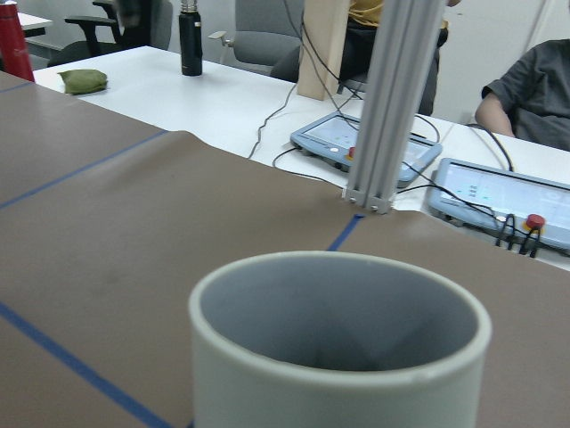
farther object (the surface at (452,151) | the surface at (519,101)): The surface at (519,101)
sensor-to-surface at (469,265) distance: 50.0 centimeters
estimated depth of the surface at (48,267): 45.1 centimeters
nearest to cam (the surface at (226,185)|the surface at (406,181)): The surface at (226,185)
